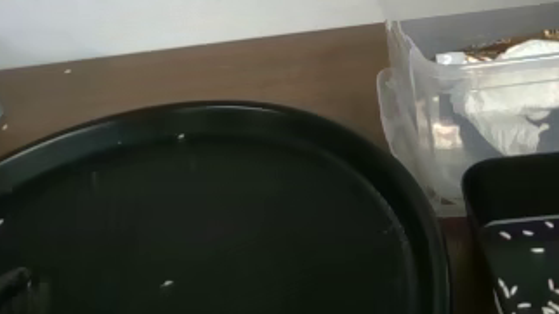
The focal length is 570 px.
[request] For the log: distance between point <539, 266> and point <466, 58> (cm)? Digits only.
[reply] 18.9
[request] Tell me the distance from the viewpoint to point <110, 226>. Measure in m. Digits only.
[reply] 0.385
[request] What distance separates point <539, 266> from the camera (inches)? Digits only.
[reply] 11.9
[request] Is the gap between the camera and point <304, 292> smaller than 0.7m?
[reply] yes
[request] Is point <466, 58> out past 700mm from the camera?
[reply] no
